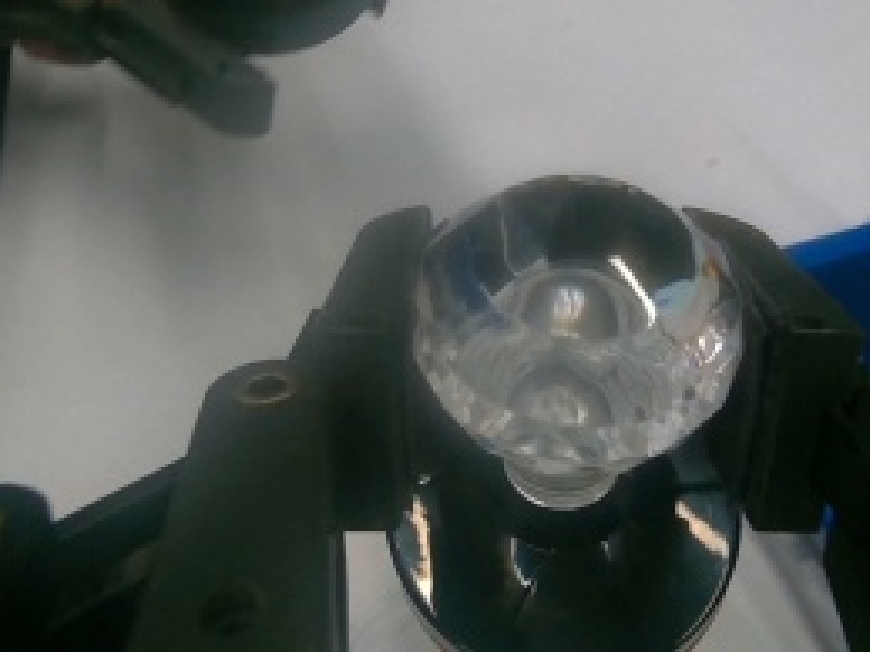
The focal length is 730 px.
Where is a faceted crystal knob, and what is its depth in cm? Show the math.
Pixel: (579, 341)
Opposite edges: (452, 412), (700, 234)
Size in the image = √((700 − 452)² + (412 − 234)²) = 305 px
Actual size ≈ 3.4 cm
Distance = focal length × actual size ÷ size in the image = 730 × 3.4 ÷ 305 = 8.1 cm
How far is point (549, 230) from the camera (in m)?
0.084
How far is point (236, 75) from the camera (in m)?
0.165
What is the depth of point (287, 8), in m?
0.175
